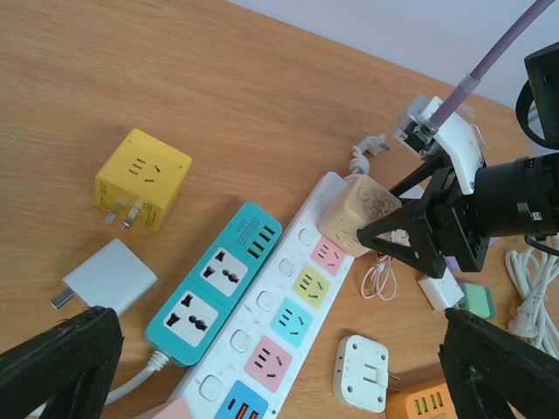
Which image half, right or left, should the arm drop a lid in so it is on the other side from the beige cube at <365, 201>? Left
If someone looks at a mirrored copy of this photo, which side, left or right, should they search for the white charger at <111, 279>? Right
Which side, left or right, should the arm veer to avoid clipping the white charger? Right
